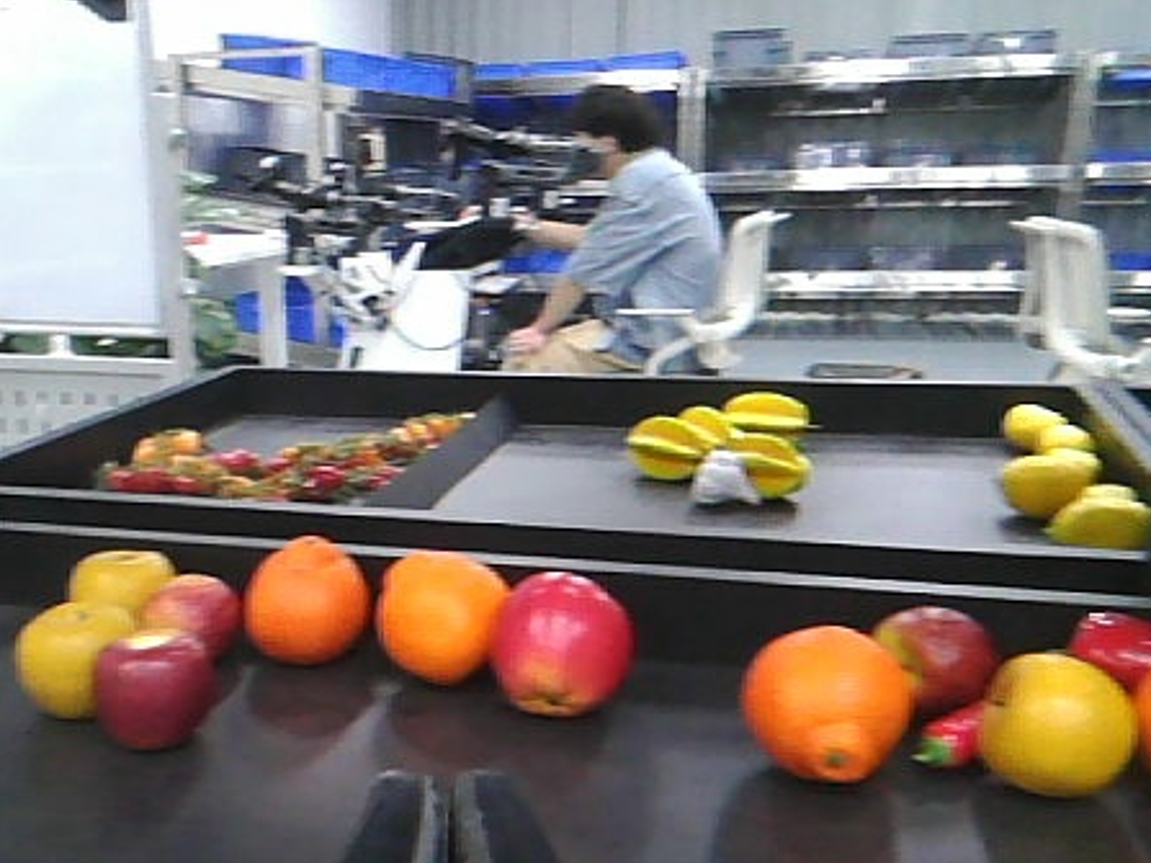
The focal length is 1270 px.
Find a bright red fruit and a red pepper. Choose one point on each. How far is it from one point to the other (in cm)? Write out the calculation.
Bright red fruit: at (565, 640), depth: about 82.3 cm
Red pepper: at (1121, 642), depth: about 80.8 cm
Gap in the image plane: about 34.9 cm
Depth gap = 82.3 - 80.8 = 1.5 cm
Distance = sqrt(gap in the image plane^2 + depth gap^2) = sqrt(34.9^2 + 1.5^2) = 34.9 cm
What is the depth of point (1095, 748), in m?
0.703
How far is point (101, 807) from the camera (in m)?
0.749
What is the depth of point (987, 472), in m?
1.448
